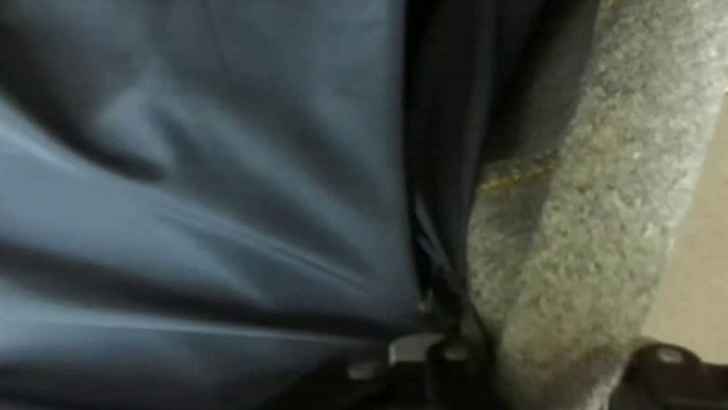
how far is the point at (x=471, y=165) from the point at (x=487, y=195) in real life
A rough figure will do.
9 millimetres
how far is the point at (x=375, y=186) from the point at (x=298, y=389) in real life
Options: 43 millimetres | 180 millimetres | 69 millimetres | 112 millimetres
69 millimetres
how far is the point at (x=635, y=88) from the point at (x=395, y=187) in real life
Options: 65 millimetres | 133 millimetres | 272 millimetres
65 millimetres
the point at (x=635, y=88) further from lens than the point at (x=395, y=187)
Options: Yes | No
No
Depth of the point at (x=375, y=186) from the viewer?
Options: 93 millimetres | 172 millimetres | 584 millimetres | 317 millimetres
172 millimetres
